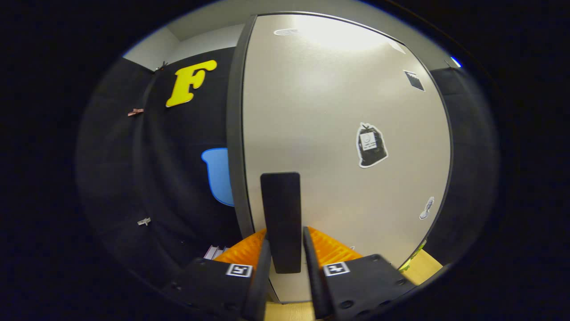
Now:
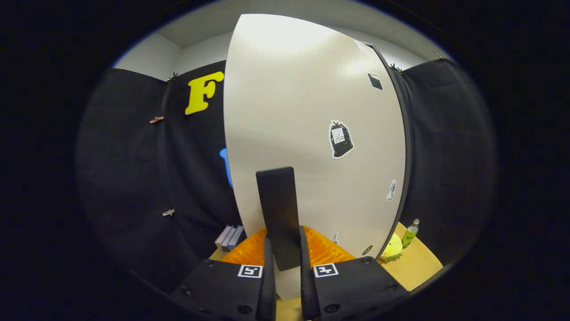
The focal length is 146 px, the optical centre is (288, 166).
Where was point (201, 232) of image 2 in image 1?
[181, 244]
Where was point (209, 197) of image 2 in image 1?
[187, 206]
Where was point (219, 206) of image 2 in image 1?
[199, 216]
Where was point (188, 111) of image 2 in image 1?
[170, 103]
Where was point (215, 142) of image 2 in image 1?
[199, 141]
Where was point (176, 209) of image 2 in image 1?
[152, 218]
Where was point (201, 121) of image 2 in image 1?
[185, 117]
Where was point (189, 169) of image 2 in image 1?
[166, 172]
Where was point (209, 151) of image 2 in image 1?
[190, 151]
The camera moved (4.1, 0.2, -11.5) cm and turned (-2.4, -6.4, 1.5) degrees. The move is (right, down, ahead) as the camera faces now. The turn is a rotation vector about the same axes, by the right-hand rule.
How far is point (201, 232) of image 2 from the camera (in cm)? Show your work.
In image 1: (181, 244)
Lens distortion: too large to triangulate
Estimated depth ≈ 71.7 cm
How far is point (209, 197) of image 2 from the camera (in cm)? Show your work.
In image 1: (187, 206)
Lens distortion: too large to triangulate
Estimated depth ≈ 71.1 cm
